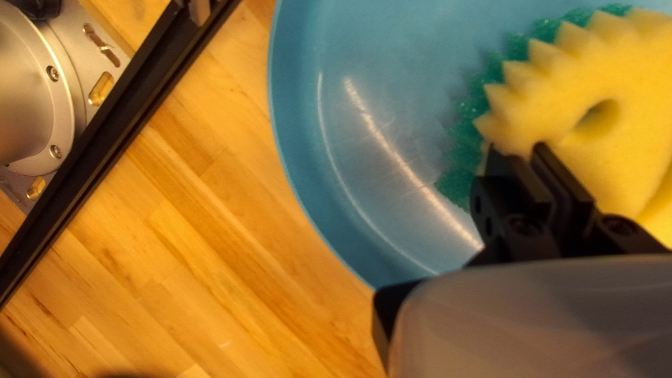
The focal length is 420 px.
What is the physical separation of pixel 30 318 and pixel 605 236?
0.493 meters

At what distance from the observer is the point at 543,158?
0.437 feet

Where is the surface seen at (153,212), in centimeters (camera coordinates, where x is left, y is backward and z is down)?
(13.0, -30.5, 1.6)

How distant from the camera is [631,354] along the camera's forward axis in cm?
6.2

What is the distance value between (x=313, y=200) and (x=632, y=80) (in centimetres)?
15.2

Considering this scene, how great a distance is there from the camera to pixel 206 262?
30.8cm

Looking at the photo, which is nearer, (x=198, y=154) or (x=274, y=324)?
(x=198, y=154)

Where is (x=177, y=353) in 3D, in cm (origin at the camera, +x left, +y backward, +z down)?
(13.3, -36.2, 13.8)

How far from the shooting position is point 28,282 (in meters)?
0.395

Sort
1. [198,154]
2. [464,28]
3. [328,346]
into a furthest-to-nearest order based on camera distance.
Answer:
[328,346] > [198,154] > [464,28]

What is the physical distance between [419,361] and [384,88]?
0.542 feet

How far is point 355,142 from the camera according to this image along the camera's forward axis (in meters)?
0.227

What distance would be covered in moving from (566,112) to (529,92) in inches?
0.63

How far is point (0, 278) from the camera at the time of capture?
371mm

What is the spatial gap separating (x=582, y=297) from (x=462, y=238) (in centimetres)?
16.1

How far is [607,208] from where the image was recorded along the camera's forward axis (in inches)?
6.37

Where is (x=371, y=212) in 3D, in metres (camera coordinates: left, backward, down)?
(-0.020, -0.241, 0.013)

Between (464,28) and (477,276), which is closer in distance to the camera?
(477,276)

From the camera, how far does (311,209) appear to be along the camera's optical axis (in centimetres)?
23.1

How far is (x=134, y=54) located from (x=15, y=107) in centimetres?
7.6

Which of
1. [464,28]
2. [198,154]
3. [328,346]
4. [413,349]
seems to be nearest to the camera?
[413,349]

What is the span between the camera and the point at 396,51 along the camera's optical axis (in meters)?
0.203

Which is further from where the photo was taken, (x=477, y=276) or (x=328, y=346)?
(x=328, y=346)
